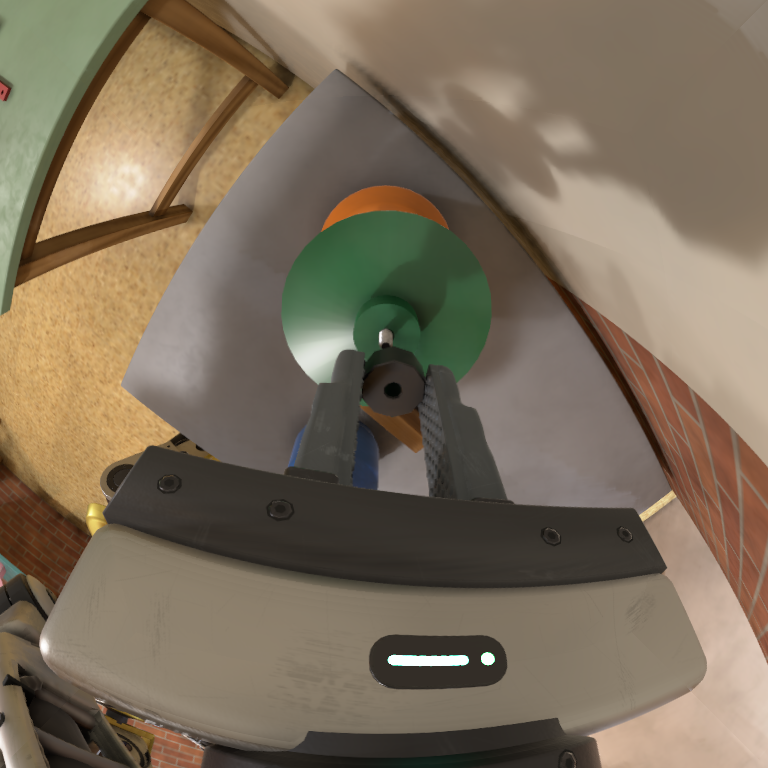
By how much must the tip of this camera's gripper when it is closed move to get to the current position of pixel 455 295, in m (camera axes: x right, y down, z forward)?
(0.033, -0.043, 0.028)

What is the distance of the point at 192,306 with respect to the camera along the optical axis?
483 millimetres

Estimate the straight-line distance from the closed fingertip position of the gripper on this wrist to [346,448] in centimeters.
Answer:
6.3

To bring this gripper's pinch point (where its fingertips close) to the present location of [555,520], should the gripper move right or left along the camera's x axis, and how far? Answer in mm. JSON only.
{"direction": "right", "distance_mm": 31}

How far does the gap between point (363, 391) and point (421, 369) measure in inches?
0.99

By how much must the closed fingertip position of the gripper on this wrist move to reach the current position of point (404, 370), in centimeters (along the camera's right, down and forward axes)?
(0.4, -0.3, -1.4)

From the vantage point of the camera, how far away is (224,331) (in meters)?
0.505

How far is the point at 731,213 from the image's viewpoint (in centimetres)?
8.1

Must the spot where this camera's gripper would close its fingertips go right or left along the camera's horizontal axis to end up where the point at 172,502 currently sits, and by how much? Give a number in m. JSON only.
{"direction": "left", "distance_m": 0.039}

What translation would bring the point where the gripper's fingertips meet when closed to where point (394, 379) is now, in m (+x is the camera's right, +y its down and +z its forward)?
(0.000, 0.001, -0.012)

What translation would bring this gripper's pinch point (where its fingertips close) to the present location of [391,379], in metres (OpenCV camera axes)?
(-0.001, 0.001, -0.012)

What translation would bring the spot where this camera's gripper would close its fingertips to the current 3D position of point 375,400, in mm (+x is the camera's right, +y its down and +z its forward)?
(-7, 9, -7)

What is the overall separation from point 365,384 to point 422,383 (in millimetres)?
22

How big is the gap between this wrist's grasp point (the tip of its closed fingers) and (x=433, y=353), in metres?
0.051

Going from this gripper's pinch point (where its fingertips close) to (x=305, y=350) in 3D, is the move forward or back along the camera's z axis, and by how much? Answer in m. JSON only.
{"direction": "forward", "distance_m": 0.047}

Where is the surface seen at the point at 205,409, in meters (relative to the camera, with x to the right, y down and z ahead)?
(-0.305, 0.044, 0.577)

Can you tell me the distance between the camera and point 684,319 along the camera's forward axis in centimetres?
18.7

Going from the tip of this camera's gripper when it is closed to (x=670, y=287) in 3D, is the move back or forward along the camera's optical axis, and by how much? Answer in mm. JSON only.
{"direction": "forward", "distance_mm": 25}

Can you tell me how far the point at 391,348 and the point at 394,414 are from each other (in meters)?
0.027

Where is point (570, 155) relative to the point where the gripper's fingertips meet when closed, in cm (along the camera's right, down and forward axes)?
(10.6, -13.2, 1.5)
